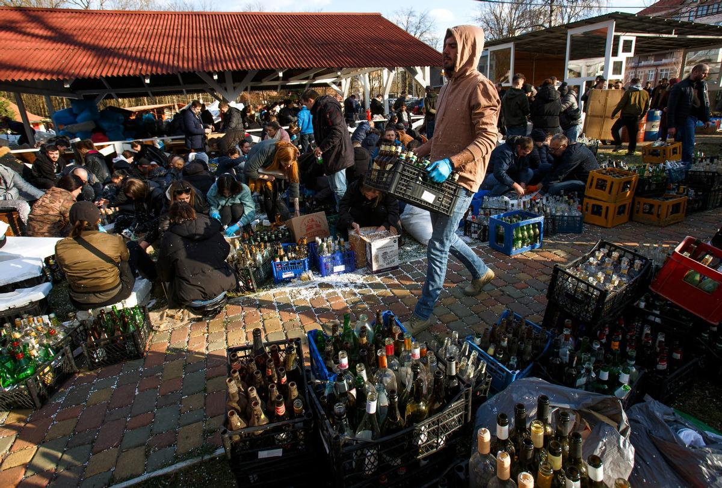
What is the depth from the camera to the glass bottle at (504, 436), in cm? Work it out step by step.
Opposite edges: (502, 413), (511, 458)
Real size across the line of sight: about 22.3 cm
Size in the image = sqrt((511 - 502)^2 + (458 - 413)^2) = 46 px
Focal length: about 410 px
Distance from the camera = focal length * real size / size in the image = 410 * 22.3 / 46 = 198.8 cm
